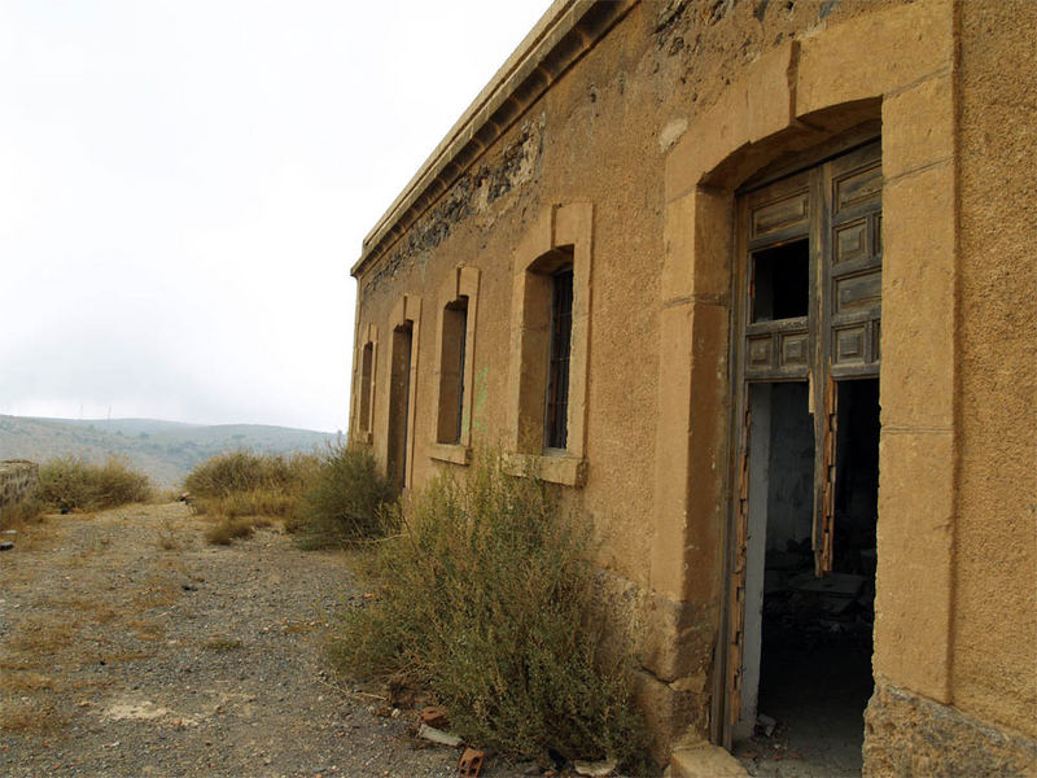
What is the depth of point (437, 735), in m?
3.715
